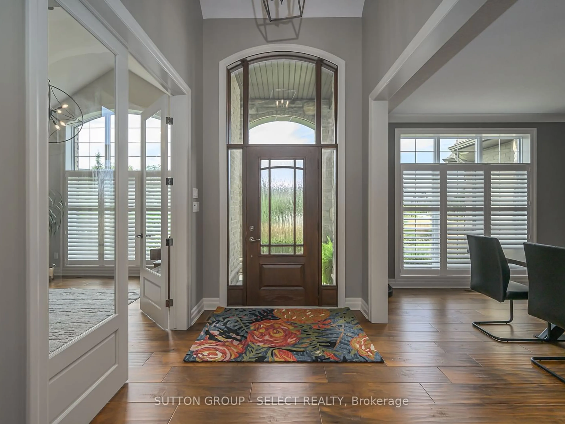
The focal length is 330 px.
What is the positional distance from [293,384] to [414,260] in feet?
11.9

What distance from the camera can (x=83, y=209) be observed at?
1.83m

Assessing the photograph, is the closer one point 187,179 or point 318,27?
point 187,179

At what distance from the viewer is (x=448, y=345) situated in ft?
9.73

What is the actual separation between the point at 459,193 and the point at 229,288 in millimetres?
3883

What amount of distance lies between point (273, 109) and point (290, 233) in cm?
153

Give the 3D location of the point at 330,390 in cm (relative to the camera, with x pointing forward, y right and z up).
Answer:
(223, 32, -119)

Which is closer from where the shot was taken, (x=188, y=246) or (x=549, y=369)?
(x=549, y=369)

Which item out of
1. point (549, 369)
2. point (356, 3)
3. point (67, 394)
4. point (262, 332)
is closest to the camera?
point (67, 394)

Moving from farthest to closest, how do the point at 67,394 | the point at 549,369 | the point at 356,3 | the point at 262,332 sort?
the point at 356,3 > the point at 262,332 > the point at 549,369 > the point at 67,394

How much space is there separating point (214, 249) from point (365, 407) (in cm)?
248

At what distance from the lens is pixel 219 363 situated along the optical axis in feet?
8.59

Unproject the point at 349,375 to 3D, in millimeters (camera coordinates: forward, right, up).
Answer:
(2425, 489, -1190)

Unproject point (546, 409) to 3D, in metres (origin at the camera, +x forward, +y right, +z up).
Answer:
(2.02, 1.60, -1.20)

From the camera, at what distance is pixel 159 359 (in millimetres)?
2665

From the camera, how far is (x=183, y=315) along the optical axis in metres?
3.34

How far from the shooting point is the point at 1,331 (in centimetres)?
126

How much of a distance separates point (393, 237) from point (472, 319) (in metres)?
1.85

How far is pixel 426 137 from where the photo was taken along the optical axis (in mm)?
5361

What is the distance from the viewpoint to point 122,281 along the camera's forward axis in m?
2.17

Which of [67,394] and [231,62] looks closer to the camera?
[67,394]

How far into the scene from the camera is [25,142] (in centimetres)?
135

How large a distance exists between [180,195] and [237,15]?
231 cm
